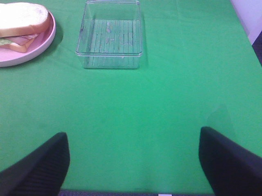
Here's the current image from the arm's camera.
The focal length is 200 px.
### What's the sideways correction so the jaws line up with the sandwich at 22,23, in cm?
Left 22.6 cm.

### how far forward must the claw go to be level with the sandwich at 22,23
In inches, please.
14.7 in.

